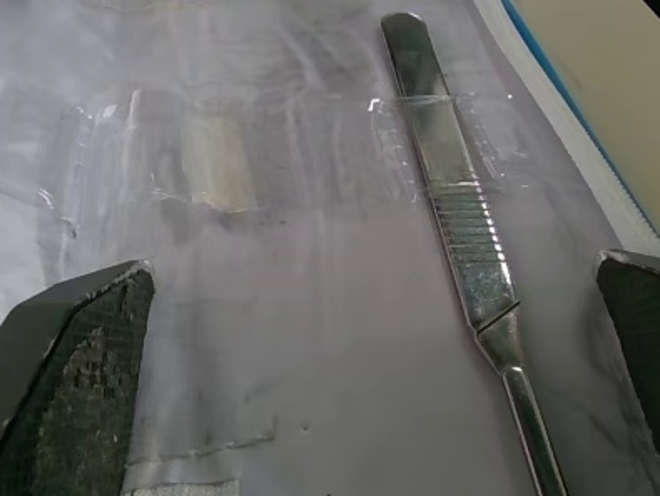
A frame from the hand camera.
Query: Depth reading at the spot at (567, 279) in inches? Tell me briefly.
Result: It's 4.1 in away.
Query: Guess how far the spot at (179, 204) is from the lens. Measure in inches. Tell me briefly.
Result: Roughly 4.4 in from the viewpoint.
Query: Does the spot at (286, 45) appear closer to the camera than the spot at (156, 177) in this picture?
Result: No
Query: What's the distance between the spot at (286, 45) and the spot at (396, 259) in inches? Tell me briefly.
Result: It's about 2.6 in.
Query: For this image, determine the depth of the spot at (396, 259). Measure in inches. Tell me briefly.
Result: Depth: 4.2 in.
Query: Can you tell if the spot at (196, 87) is more than 12 in away from the camera?
Result: No
Query: In this photo, does the spot at (358, 303) lie less than 2.9 in from the point the shot was taken from?
Result: No
